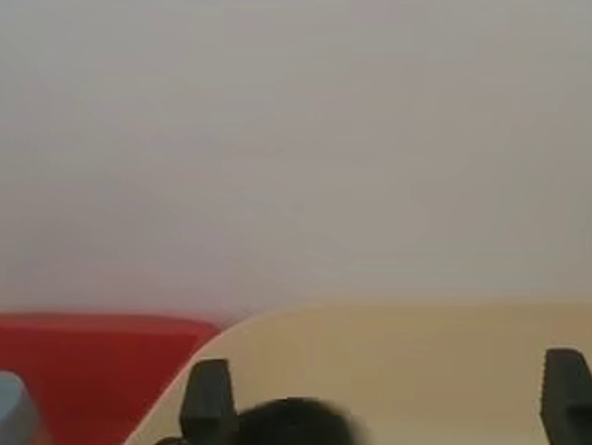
[request] camera to point <84, 260> distance pls
(Unit: inches)
[reply] I'd estimate 17.7 in.
[request] Say the depth of point <577, 152>. (Unit: inches)
[reply] I'd say 12.3 in.
[request] which one closer to camera, point <525, 130> or point <86, 152>?
[reply] That would be point <525, 130>.
[request] Give me the depth of point <439, 442>. (Unit: inches)
[reply] Depth: 15.2 in.
